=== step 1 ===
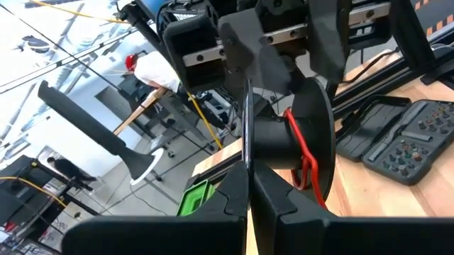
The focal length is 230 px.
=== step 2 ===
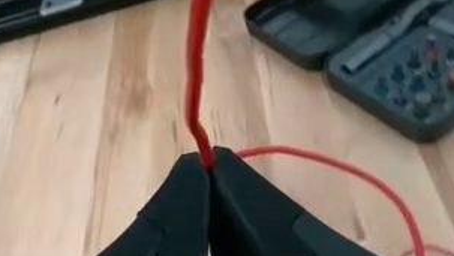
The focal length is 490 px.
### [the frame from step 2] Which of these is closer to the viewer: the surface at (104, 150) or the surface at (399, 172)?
the surface at (399, 172)

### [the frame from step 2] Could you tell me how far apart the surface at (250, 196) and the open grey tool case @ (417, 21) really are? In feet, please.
1.0 feet

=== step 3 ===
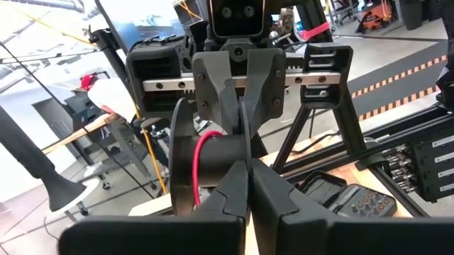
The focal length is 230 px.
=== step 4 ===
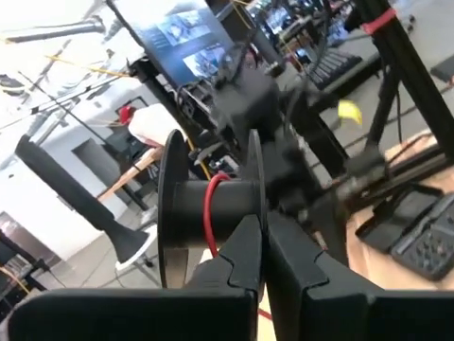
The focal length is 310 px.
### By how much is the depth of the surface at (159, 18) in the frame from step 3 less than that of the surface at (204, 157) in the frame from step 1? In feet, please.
5.8 feet

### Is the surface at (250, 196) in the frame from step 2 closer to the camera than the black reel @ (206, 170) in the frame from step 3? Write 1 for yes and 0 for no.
1

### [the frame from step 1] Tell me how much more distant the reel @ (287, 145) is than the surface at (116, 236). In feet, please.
0.3 feet

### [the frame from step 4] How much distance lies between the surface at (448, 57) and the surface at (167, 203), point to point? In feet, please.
10.5 feet

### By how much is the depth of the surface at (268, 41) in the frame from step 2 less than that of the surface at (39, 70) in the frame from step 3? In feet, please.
11.6 feet

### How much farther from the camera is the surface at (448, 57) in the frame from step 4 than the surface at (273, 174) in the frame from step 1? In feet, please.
7.9 feet

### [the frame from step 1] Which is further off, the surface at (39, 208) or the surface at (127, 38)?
the surface at (127, 38)

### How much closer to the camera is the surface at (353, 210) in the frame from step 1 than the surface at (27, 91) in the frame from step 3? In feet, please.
12.0 feet

